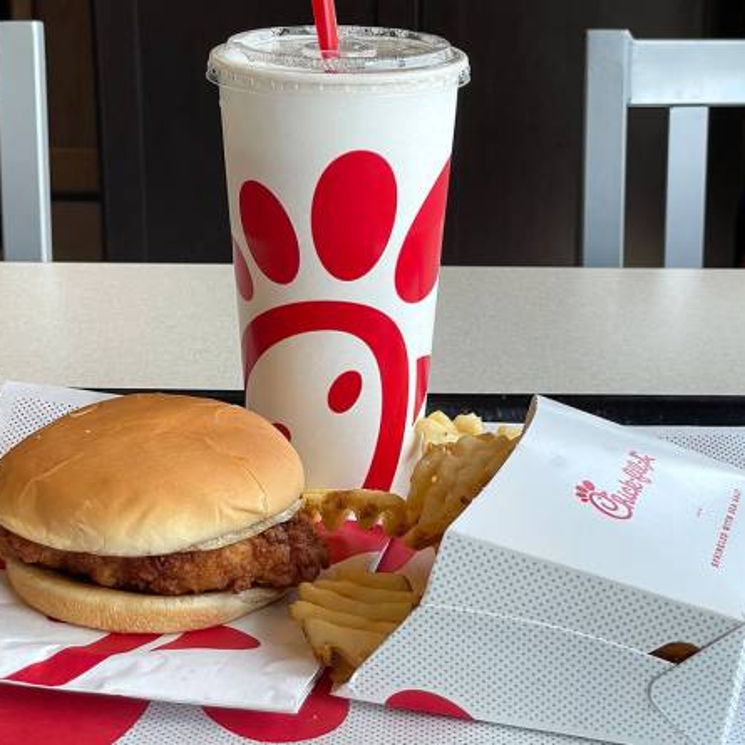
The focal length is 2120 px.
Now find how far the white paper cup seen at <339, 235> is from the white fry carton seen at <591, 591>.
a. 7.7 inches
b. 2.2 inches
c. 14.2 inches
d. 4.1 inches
a.
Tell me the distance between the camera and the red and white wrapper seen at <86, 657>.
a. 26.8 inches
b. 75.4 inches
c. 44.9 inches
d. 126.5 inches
a.
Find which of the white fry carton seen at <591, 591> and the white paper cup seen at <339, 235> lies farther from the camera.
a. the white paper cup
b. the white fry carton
a.
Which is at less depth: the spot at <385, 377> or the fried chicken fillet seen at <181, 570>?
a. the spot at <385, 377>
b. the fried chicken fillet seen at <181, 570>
b.
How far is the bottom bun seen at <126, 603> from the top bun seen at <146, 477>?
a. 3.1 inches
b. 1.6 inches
b.
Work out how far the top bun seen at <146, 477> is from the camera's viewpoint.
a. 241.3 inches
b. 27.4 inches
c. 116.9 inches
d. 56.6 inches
b.
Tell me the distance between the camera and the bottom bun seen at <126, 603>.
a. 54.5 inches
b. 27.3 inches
b.
